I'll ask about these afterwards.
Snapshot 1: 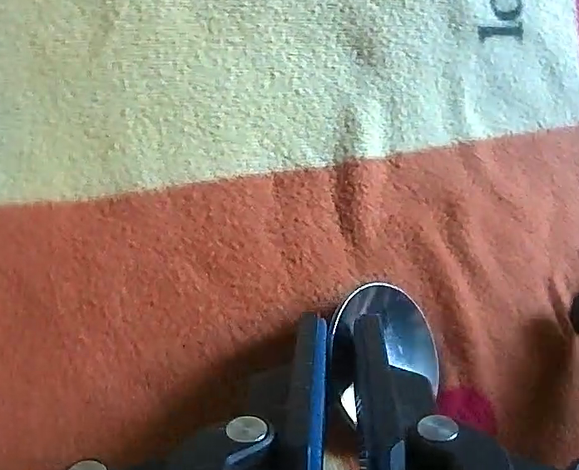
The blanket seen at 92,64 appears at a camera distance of 13.5 centimetres.
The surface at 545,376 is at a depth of 14.4 centimetres.
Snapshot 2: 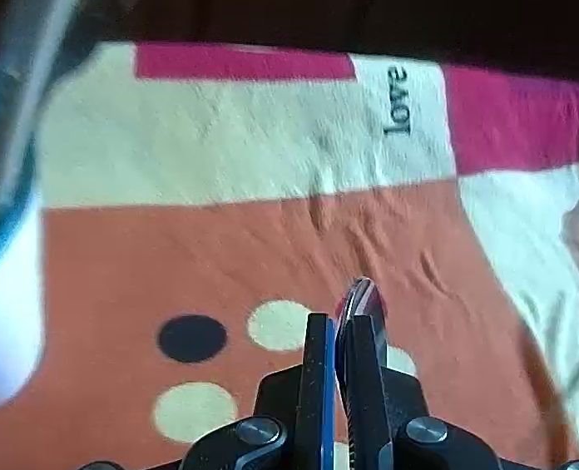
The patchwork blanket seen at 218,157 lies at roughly 32.9 centimetres from the camera.
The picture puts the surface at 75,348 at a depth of 24.2 centimetres.
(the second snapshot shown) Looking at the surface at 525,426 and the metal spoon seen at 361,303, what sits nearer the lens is the metal spoon seen at 361,303.
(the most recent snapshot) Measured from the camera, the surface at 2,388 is 20.1 centimetres away.
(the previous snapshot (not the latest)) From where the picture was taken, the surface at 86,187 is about 13.6 centimetres away.
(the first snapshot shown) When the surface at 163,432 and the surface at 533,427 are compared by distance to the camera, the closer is the surface at 163,432.
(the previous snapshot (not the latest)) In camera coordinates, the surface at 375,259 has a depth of 15.0 centimetres.
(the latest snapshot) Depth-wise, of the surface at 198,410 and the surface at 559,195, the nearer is the surface at 198,410.
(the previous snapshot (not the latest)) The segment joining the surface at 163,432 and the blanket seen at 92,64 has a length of 10.1 centimetres.
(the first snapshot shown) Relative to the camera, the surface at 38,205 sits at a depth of 13.0 centimetres.
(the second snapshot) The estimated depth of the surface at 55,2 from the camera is 11.8 centimetres.
